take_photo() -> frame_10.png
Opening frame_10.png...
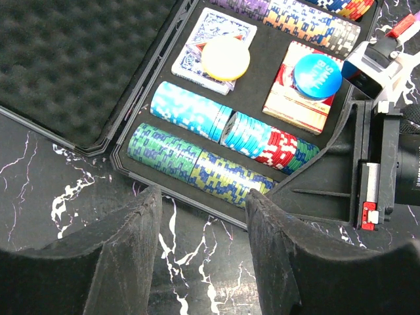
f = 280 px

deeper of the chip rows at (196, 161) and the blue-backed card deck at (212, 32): blue-backed card deck
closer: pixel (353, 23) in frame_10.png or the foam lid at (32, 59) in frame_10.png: foam lid at (32, 59) in frame_10.png
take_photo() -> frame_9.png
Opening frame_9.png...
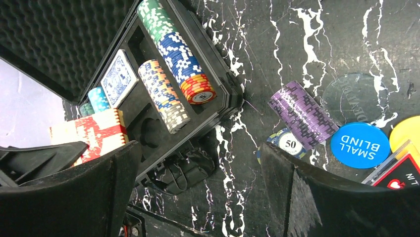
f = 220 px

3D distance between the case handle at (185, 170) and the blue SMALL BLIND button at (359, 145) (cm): 23.8
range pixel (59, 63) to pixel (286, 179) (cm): 49.9
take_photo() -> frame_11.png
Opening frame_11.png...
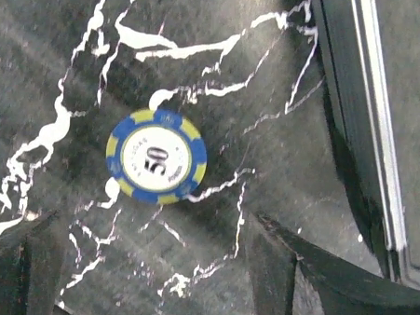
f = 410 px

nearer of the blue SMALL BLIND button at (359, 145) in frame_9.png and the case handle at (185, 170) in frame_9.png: blue SMALL BLIND button
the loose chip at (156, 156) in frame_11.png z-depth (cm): 15.8
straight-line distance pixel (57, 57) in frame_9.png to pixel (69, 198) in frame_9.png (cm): 46.3
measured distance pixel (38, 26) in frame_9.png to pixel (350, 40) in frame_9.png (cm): 49.6
